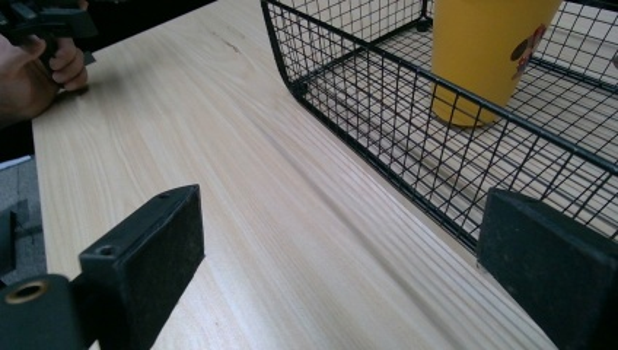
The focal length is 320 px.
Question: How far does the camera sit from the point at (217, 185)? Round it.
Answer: 11 in

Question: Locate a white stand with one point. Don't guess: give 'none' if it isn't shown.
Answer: none

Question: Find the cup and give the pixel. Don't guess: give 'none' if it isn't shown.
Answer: (481, 50)

